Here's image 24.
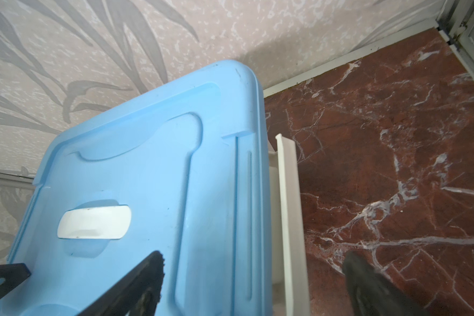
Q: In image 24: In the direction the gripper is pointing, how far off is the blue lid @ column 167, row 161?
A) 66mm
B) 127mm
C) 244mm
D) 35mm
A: A
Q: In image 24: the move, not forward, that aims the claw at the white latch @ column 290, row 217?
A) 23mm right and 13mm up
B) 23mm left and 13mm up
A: A
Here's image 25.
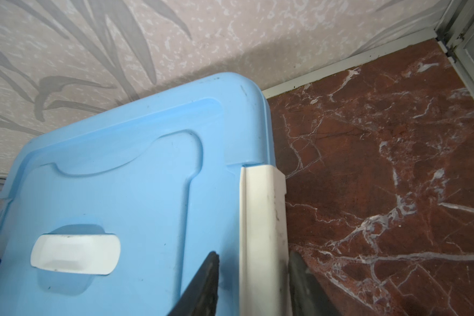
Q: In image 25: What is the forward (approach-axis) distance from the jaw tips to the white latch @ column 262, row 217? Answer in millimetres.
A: 10mm
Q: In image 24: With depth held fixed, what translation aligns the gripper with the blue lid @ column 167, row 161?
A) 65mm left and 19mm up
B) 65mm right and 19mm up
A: A
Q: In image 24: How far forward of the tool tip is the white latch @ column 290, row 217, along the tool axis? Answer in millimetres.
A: 15mm
